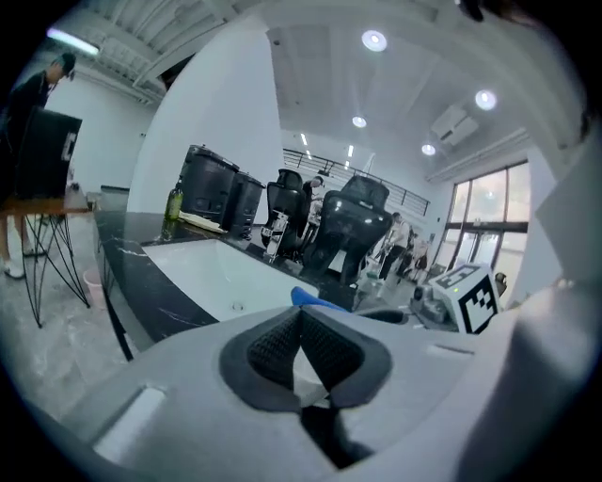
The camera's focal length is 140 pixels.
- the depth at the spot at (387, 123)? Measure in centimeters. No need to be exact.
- 370 cm from the camera.
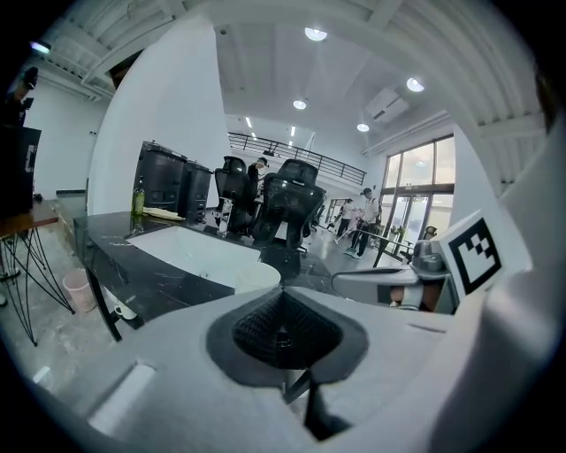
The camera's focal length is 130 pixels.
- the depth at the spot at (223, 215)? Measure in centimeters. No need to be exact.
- 60 cm from the camera.
